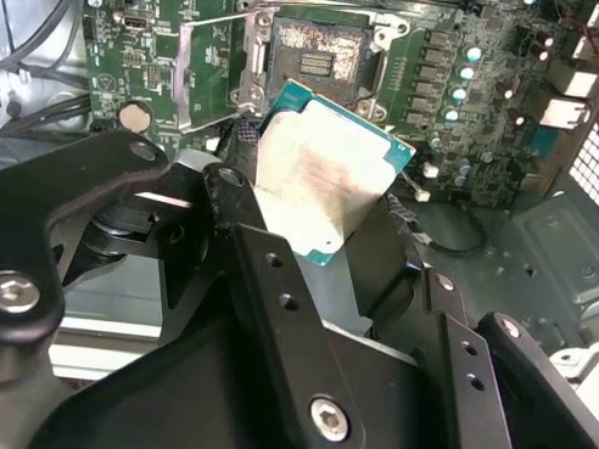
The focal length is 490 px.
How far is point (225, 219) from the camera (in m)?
0.10
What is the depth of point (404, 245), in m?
0.12
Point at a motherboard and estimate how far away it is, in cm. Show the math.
Pixel: (426, 26)
Opposite edges: (88, 63), (592, 63)
Size in the image = 592 - 88 = 504 px
Actual size ≈ 30.3 cm
Depth = focal length * actual size / size in the image = 490 * 30.3 / 504 = 29.5 cm
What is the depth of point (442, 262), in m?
0.31
